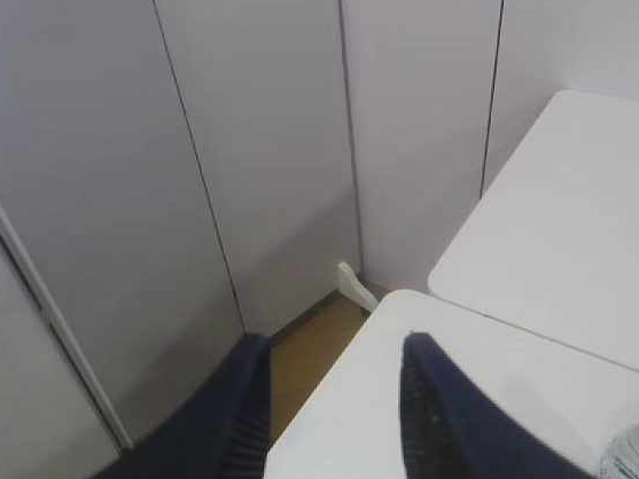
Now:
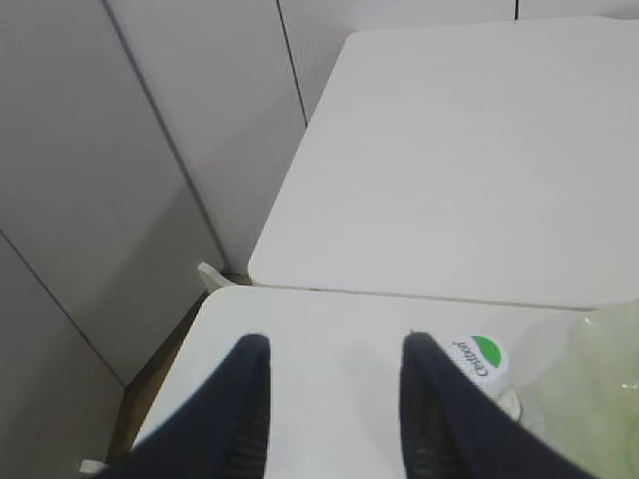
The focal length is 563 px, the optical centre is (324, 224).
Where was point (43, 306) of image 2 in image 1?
[214, 258]
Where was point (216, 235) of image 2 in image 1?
[361, 240]
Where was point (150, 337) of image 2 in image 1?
[282, 313]
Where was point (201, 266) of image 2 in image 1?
[341, 265]
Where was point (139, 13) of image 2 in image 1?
[366, 29]
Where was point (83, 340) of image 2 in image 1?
[232, 297]
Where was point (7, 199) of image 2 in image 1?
[217, 162]
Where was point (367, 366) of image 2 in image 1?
[528, 398]
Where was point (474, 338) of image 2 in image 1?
out of view
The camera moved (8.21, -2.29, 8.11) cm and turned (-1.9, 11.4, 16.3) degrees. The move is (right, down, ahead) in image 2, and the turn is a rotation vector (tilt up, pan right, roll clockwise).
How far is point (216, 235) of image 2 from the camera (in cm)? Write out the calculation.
Match in image 1: (361, 240)
Lens distortion: small
Corrected for the turn = (361, 240) rotated by (1.9, -11.4, -16.3) degrees = (250, 226)
Parallax in x = 250 − 216 = 34 px
Pixels from centre = 250 − 324 = -74 px
Depth = (focal length × move right − pixels from centre × move ahead) / parallax = (563 × 8.21 − (-74) × 8.11) / 34 = (4622.23 − (-600.14)) / 34 = 5222.37 / 34 = 153.6 cm
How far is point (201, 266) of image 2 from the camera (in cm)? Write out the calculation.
Match in image 1: (341, 265)
Lens distortion: small
Corrected for the turn = (341, 265) rotated by (1.9, -11.4, -16.3) degrees = (238, 256)
Parallax in x = 238 − 201 = 37 px
Pixels from centre = 238 − 324 = -86 px
Depth = (focal length × move right − pixels from centre × move ahead) / parallax = (563 × 8.21 − (-86) × 8.11) / 37 = (4622.23 − (-697.46)) / 37 = 5319.69 / 37 = 143.8 cm
